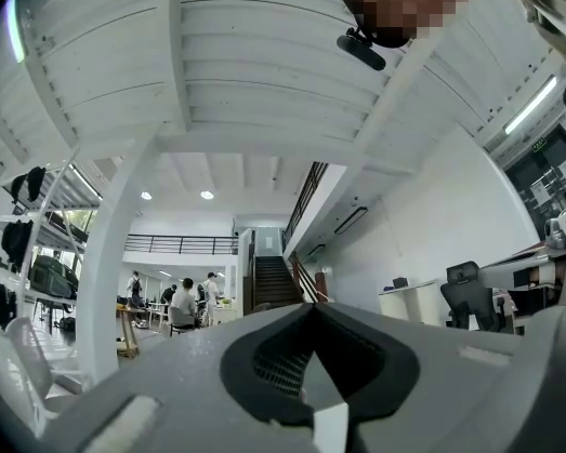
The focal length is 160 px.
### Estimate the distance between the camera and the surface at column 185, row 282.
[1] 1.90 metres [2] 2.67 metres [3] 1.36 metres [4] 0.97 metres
2

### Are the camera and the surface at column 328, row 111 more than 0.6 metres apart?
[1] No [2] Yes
2

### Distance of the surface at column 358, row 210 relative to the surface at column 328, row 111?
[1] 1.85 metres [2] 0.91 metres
1

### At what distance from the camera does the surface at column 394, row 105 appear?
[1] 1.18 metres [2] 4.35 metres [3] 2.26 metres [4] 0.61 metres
1

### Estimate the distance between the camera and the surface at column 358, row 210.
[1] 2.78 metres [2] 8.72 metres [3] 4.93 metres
1

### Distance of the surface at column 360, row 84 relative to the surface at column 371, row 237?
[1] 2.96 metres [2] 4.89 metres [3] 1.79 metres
1

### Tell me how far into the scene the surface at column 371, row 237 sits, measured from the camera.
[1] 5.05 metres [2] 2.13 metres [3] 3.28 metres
3

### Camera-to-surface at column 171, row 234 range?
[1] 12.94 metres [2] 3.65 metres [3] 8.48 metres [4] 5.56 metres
4

